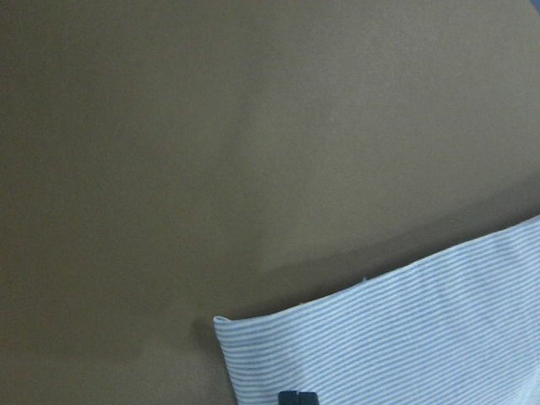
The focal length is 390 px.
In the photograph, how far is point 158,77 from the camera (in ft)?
0.467

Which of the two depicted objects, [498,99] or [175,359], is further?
[498,99]

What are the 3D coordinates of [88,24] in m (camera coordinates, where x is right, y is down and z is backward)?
(-0.061, -0.061, -0.132)

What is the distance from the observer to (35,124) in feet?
0.421

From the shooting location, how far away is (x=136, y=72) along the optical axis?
0.139m

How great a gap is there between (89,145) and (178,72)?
0.041 meters

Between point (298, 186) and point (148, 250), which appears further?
point (298, 186)

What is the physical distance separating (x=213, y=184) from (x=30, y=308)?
76mm

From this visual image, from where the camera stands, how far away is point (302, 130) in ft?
0.550

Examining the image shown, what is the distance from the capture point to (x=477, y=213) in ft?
0.705

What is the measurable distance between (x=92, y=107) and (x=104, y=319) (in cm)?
7.5

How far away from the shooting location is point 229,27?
151mm

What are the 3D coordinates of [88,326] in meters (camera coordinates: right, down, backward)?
(-0.065, 0.043, -0.140)

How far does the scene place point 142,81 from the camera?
14.0cm

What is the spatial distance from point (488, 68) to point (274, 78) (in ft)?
0.413

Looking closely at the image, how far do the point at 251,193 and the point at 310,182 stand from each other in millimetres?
28

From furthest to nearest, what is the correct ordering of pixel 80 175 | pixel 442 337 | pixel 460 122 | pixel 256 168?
pixel 460 122
pixel 442 337
pixel 256 168
pixel 80 175

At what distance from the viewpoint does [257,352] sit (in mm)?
152

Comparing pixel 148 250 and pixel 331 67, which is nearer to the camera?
pixel 148 250

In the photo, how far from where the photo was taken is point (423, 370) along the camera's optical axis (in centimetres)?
17.9

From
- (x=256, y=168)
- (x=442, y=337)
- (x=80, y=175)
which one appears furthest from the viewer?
(x=442, y=337)

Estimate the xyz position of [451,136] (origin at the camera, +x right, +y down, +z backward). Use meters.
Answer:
(0.093, -0.035, -0.202)

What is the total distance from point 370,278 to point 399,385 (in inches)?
1.90
